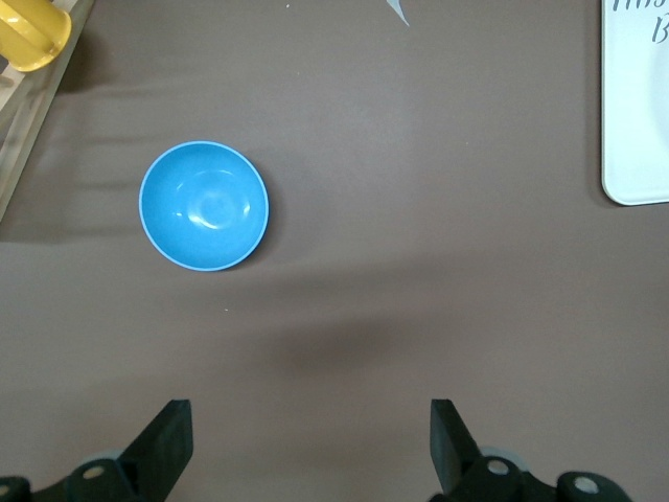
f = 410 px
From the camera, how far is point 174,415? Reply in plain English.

13.6 cm or so.

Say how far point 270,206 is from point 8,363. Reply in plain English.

I'd say 37.7 cm.

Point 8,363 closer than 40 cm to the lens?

Nope

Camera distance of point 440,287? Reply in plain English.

That's 48.9 cm.

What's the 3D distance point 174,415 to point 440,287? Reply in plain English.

roughly 39.6 cm

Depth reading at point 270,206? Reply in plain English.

About 47.2 cm.

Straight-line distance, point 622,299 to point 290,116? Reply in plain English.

That's roughly 45.9 cm.

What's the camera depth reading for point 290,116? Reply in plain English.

Looks like 45.9 cm.

